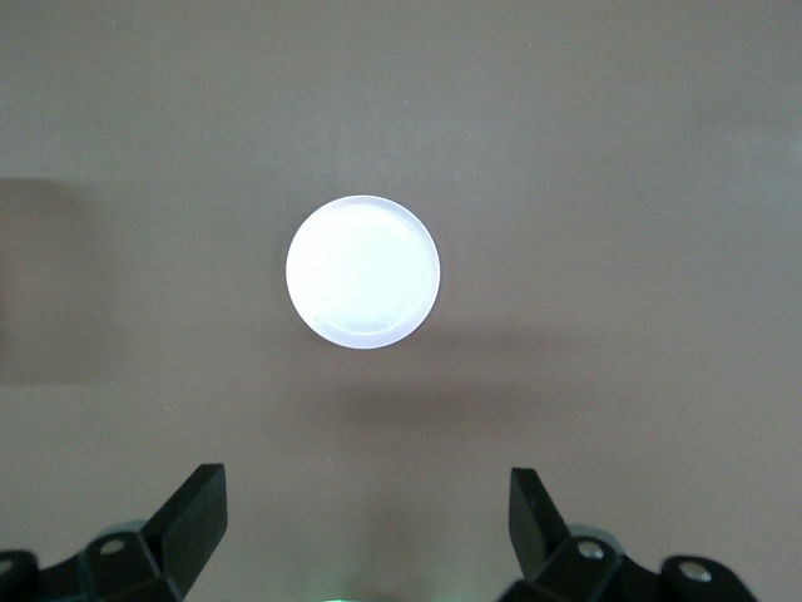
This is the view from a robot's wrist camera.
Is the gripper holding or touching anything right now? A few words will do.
Nothing, its fingers look empty
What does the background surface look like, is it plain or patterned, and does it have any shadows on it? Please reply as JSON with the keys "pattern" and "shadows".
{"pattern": "plain", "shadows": true}
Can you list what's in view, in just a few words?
A round white disc or plate, two black gripper fingers, a grey surface
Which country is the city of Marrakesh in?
Marrakesh is in Morocco.
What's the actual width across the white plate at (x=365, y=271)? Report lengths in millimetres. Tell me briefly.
I'd estimate 186mm.
